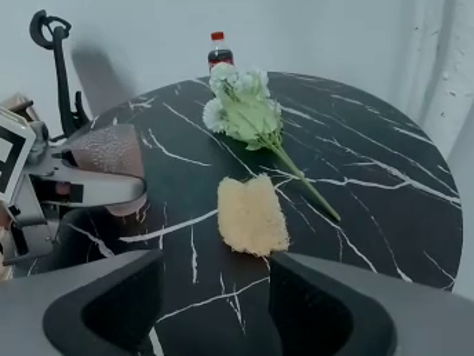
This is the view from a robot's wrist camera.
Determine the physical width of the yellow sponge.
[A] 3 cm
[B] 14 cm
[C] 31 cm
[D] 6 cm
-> [D] 6 cm
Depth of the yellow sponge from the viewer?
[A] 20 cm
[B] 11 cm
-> [A] 20 cm
